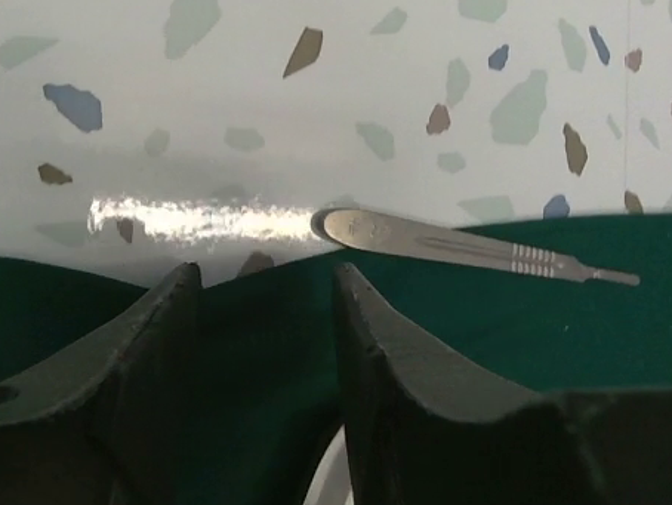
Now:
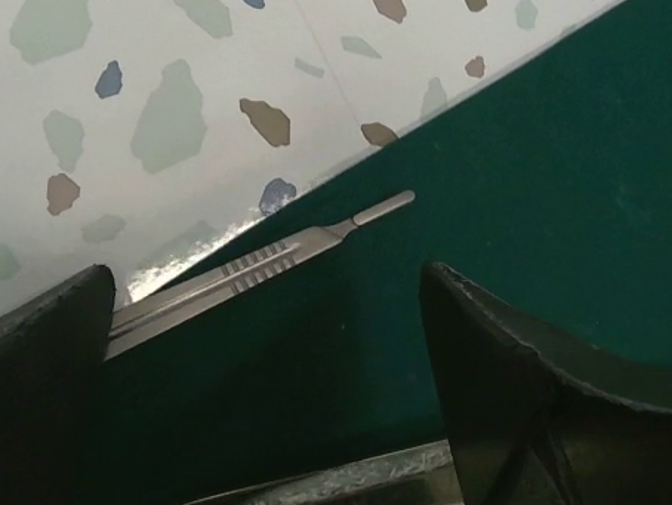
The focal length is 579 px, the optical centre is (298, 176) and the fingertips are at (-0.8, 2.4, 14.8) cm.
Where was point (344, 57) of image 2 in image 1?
[637, 133]
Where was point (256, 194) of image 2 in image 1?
[545, 198]
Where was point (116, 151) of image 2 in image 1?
[481, 111]
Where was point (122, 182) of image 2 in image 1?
[475, 136]
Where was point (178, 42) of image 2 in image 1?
[548, 56]
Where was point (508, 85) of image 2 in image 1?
out of view
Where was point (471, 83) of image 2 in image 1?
out of view
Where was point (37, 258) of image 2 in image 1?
[406, 157]
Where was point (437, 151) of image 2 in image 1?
[666, 239]
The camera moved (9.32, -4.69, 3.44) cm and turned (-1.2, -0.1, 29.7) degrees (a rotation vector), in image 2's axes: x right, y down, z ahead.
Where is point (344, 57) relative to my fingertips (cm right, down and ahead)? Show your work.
In image 1: (637, 133)
Lens distortion: small
With the camera's turn undone = (637, 133) rotated by (1.2, 0.1, -29.7) degrees = (571, -42)
Parallax in x = 571 - 344 = 227 px
Pixels from centre = 571 - 298 = 273 px
Depth = (focal length × move right - pixels from centre × move ahead) / parallax = (579 × 9.32 - 273 × 3.44) / 227 = (5396.28 - 939.12) / 227 = 4457.16 / 227 = 19.6 cm
Right of the camera = (x - centre x) × depth / focal length = (344 - 298) × 19.6 / 579 = 1.6 cm
Down from the camera = (y - centre y) × depth / focal length = (57 - 176) × 19.6 / 579 = -4.0 cm
Offset = (right, down, depth) - fingertips = (1.6, -4.0, 19.6) - (-0.8, 2.4, 14.8) = (2.4, -6.4, 4.8) cm
Between the fingers? no
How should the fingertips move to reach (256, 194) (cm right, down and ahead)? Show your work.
In image 1: (545, 198)
Lens distortion: small
With the camera's turn undone = (545, 198) rotated by (1.2, 0.1, -29.7) degrees = (522, 61)
Parallax in x = 522 - 256 = 266 px
Pixels from centre = 522 - 298 = 224 px
Depth = (focal length × move right - pixels from centre × move ahead) / parallax = (579 × 9.32 - 224 × 3.44) / 266 = (5396.28 - 770.56) / 266 = 4625.72 / 266 = 17.4 cm
Right of the camera = (x - centre x) × depth / focal length = (256 - 298) × 17.4 / 579 = -1.3 cm
Down from the camera = (y - centre y) × depth / focal length = (194 - 176) × 17.4 / 579 = 0.5 cm
Offset = (right, down, depth) - fingertips = (-1.3, 0.5, 17.4) - (-0.8, 2.4, 14.8) = (-0.5, -1.9, 2.6) cm
Between the fingers? no
